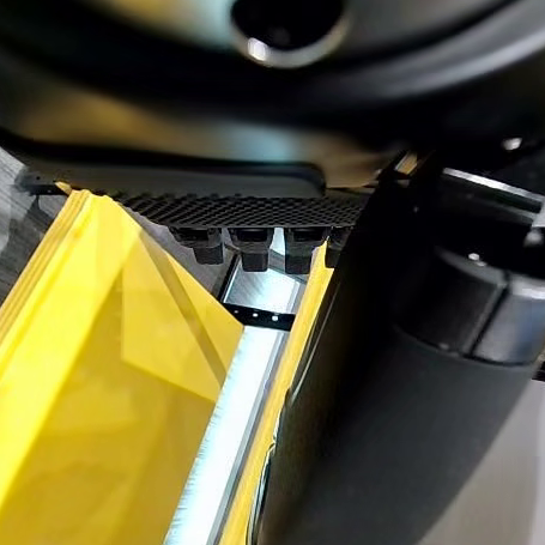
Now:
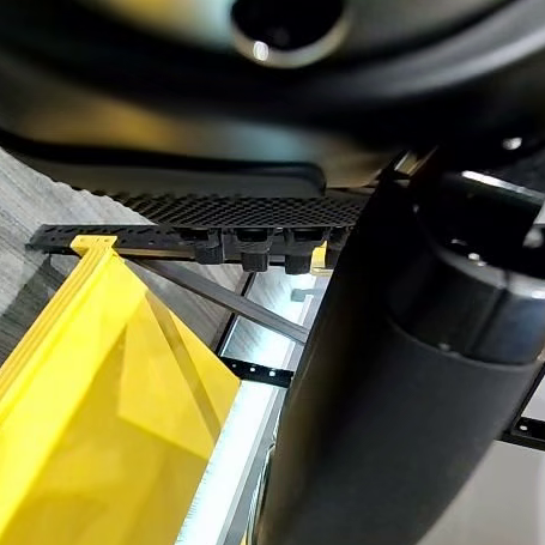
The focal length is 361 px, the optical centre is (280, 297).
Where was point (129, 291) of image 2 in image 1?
[123, 231]
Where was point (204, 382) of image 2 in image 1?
[207, 328]
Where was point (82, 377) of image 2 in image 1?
[82, 321]
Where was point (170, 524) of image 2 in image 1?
[182, 459]
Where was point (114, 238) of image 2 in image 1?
hidden
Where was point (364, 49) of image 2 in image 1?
on the gripper
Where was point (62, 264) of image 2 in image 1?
[51, 206]
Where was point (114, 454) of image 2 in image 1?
[122, 395]
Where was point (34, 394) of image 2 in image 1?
[34, 337]
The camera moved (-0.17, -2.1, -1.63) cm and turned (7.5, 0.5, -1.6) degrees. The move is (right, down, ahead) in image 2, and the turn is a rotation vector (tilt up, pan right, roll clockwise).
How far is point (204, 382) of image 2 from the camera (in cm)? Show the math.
In image 1: (207, 328)
Lens distortion: small
With the camera's turn undone = (207, 328) rotated by (-7.5, -0.5, 1.6) degrees = (201, 374)
Disparity in y = 374 - 382 = -8 px, too small to triangulate
Depth ~ 69.3 cm
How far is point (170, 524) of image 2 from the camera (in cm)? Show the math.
In image 1: (182, 459)
Lens distortion: small
With the camera's turn undone = (182, 459) rotated by (-7.5, -0.5, 1.6) degrees = (166, 517)
Disparity in y = 517 - 524 = -7 px, too small to triangulate
Depth ~ 65.1 cm
